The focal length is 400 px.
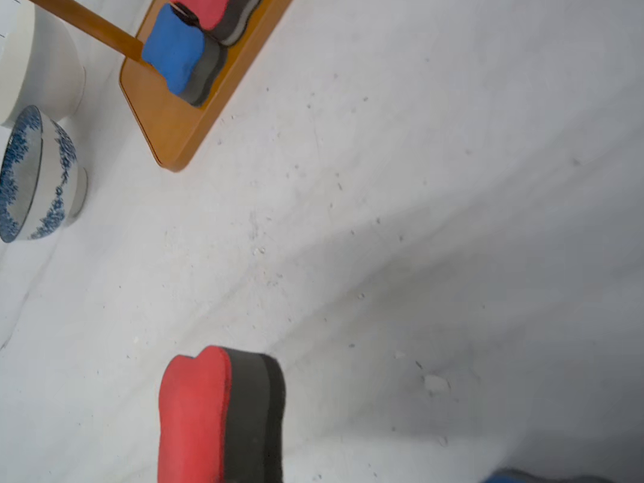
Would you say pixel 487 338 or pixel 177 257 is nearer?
pixel 487 338

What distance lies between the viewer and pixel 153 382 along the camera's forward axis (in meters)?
0.251

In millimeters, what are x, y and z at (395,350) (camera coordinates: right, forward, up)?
(28, 171, -42)

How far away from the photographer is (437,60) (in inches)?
7.42

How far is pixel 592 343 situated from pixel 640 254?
0.027 metres

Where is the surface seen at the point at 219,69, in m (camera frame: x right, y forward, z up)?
(-0.066, 0.255, 0.101)

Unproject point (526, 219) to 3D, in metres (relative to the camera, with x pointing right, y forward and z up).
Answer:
(0.066, 0.159, 0.006)

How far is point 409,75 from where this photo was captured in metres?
0.194

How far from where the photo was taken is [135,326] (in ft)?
0.897

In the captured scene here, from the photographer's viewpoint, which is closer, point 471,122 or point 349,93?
point 471,122

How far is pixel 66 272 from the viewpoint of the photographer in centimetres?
35.6

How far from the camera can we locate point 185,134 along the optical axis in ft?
0.879

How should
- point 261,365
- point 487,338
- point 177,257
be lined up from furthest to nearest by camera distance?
point 177,257
point 487,338
point 261,365

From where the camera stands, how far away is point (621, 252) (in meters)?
0.144

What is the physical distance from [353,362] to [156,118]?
0.224m

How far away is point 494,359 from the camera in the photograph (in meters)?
0.154

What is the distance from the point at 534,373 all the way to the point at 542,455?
2.3 centimetres

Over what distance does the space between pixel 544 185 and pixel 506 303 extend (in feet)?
0.126

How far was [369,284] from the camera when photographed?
0.601 ft

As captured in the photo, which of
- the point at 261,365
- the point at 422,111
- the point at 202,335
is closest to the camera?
the point at 261,365

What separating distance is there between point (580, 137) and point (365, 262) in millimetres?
79

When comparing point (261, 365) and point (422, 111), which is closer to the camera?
point (261, 365)

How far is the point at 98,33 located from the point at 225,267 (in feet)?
0.675
